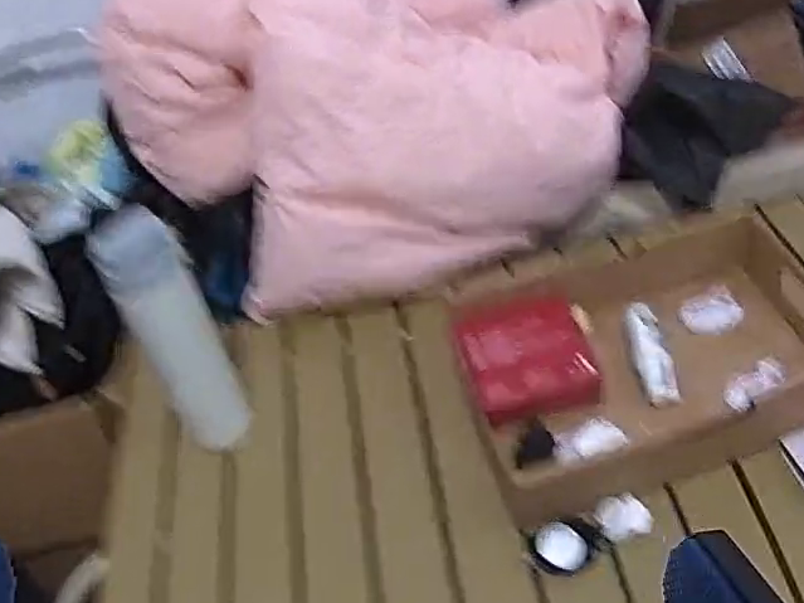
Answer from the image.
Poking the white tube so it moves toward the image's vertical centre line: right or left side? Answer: Right.
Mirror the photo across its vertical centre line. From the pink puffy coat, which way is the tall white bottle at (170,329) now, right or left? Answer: Right.
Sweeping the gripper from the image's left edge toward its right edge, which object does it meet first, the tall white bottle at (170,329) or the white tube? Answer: The tall white bottle.
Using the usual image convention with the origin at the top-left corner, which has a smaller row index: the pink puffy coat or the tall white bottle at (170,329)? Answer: The pink puffy coat.
